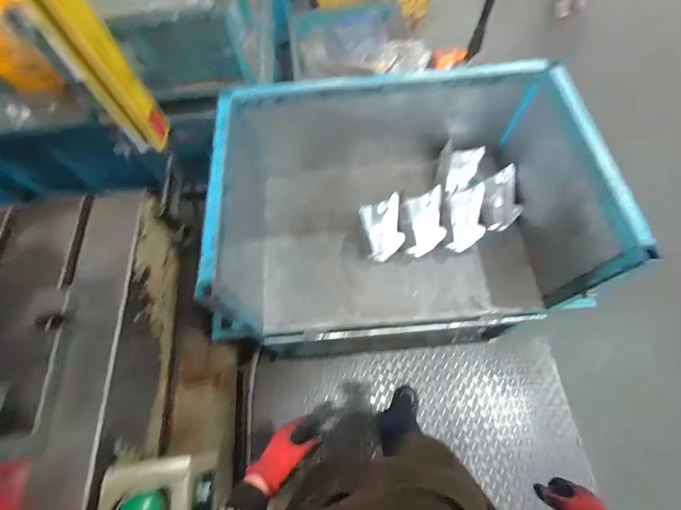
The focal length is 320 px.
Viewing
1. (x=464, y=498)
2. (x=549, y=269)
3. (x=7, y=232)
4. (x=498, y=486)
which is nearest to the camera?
(x=464, y=498)

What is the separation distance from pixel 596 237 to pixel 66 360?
1.193 metres

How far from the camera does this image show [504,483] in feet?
3.665

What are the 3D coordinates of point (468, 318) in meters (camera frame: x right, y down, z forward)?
(0.412, 0.203, 1.036)

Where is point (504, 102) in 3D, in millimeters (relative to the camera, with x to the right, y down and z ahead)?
(532, -495, 1042)

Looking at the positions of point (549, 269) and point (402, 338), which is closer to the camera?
point (549, 269)

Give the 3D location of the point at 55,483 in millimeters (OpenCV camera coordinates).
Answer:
(-441, 353, 498)

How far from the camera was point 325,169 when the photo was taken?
1168 millimetres

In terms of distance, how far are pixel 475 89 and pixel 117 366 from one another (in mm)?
1207

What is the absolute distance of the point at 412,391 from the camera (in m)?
1.214

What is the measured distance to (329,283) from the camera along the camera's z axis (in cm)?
111.4

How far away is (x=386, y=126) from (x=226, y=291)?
0.791 m

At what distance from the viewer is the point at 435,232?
109.3cm

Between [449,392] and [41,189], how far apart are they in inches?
87.87

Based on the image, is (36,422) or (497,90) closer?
(36,422)

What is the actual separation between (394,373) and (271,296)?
1.947 feet

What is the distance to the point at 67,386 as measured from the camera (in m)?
0.589

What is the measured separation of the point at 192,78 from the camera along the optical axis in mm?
1489

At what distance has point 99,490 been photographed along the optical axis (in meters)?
0.527

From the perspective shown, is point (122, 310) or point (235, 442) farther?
point (235, 442)

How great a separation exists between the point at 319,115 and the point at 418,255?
57.8cm

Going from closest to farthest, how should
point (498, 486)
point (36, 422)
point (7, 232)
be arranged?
point (36, 422) → point (7, 232) → point (498, 486)

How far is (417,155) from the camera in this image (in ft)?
3.927
